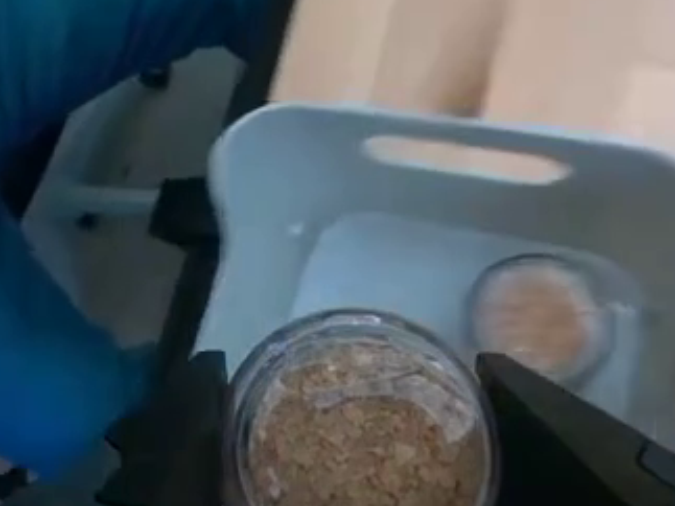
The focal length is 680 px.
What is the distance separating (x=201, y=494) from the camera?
2.73 inches

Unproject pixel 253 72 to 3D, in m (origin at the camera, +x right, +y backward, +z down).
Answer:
(-0.038, -0.304, -0.082)

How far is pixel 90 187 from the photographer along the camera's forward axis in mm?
1270

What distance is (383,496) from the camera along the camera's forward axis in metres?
0.09

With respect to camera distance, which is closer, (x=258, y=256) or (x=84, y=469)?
(x=84, y=469)

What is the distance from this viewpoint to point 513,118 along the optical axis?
0.26 metres

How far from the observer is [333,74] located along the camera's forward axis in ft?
0.95

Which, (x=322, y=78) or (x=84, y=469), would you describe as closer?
(x=84, y=469)

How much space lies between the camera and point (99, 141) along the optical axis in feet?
4.29

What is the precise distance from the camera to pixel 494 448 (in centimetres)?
8.9

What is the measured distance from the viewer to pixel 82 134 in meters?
1.32

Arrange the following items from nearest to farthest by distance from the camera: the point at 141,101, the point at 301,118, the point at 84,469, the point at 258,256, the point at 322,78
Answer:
the point at 84,469
the point at 301,118
the point at 258,256
the point at 322,78
the point at 141,101

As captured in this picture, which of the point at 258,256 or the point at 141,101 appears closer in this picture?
the point at 258,256

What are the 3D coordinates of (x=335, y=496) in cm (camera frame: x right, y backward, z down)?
(0.0, -8.6, 3.1)

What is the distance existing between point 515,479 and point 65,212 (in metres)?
1.30

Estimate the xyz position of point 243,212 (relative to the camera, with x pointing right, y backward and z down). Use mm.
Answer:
(-32, -223, -14)

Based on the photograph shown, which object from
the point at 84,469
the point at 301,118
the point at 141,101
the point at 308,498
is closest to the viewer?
the point at 84,469

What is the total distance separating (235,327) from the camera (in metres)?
0.23

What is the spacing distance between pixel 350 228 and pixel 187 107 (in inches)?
42.07

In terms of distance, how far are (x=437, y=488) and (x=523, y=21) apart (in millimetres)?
229

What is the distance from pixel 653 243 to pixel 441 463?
0.469 ft

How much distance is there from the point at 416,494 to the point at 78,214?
1.28m
